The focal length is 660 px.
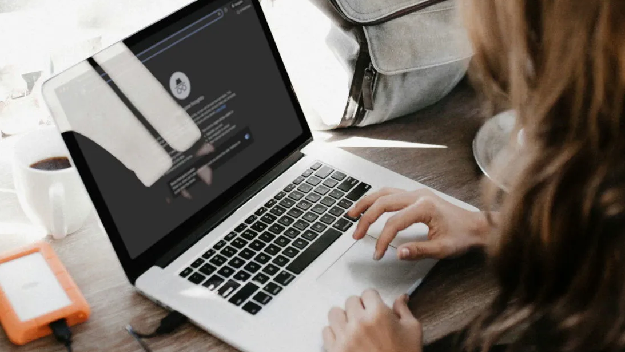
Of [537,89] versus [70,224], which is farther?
[70,224]

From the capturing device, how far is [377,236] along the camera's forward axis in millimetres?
820

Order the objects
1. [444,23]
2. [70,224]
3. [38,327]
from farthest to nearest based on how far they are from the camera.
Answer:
[444,23] > [70,224] > [38,327]

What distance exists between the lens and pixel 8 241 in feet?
2.67

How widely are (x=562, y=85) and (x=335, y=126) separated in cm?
49

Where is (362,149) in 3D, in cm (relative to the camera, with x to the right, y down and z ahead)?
(8, -4, 100)

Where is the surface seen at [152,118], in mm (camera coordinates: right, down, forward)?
(-188, -68, 772)

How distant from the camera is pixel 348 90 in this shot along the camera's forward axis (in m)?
0.99

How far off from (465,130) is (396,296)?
396 mm

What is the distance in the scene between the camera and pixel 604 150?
0.58m

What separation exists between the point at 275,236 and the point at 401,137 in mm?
327

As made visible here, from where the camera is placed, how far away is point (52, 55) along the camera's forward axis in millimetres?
1015

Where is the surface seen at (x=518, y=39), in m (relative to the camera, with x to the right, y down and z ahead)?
(0.18, -0.12, 0.59)

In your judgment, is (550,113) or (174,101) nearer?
(550,113)

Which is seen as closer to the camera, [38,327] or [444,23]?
[38,327]

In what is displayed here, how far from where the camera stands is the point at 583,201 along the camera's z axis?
59cm

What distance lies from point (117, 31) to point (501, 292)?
2.43ft

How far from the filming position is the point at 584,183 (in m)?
0.59

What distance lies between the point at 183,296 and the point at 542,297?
1.24 ft

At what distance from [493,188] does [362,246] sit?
17 cm

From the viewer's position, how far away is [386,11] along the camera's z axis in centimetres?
94

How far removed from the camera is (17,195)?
0.85 m

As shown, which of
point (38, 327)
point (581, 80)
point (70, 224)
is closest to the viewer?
point (581, 80)
